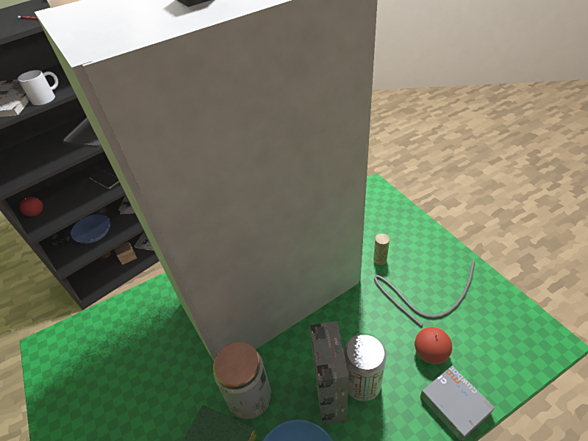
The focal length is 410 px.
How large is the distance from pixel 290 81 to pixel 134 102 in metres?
0.181

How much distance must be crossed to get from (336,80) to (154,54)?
234mm

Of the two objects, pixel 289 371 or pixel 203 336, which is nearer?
pixel 203 336

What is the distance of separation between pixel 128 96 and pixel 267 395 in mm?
533

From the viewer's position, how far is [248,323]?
28.85 inches

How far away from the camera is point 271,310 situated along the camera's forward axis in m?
0.752

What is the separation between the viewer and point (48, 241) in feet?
5.973

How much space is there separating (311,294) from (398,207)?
1.234ft

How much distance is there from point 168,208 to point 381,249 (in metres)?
0.523

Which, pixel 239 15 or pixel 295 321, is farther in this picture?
pixel 295 321

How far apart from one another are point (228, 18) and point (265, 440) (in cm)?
60.8

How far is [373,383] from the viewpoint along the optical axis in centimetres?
66.4

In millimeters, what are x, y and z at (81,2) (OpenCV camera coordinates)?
(-247, -253, 477)

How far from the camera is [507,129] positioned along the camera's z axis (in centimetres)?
256.1

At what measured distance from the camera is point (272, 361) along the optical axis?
0.782m

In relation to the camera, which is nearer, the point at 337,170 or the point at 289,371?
the point at 337,170

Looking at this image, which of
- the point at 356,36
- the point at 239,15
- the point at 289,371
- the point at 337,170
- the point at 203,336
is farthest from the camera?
the point at 289,371

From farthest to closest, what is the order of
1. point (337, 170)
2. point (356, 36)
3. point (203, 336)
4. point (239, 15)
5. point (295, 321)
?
point (295, 321), point (203, 336), point (337, 170), point (356, 36), point (239, 15)

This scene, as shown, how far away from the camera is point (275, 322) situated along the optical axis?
2.572 ft

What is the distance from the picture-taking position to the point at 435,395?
0.688 m

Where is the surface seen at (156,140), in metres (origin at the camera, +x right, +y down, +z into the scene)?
(-0.144, -0.083, 0.430)

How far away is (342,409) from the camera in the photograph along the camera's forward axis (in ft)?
2.141

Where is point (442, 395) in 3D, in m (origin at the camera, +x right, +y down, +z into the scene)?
(0.249, 0.292, 0.687)
